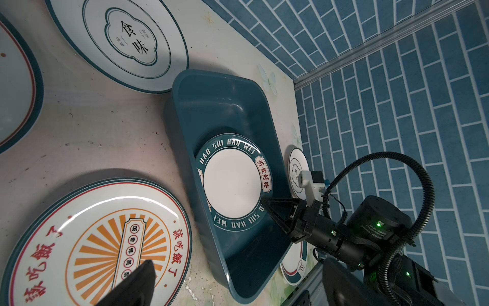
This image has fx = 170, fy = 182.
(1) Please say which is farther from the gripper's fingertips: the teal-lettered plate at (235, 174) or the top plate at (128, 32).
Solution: top plate
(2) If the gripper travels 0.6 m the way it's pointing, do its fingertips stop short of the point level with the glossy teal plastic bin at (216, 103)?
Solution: No
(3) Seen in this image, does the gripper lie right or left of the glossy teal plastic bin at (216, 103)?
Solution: right
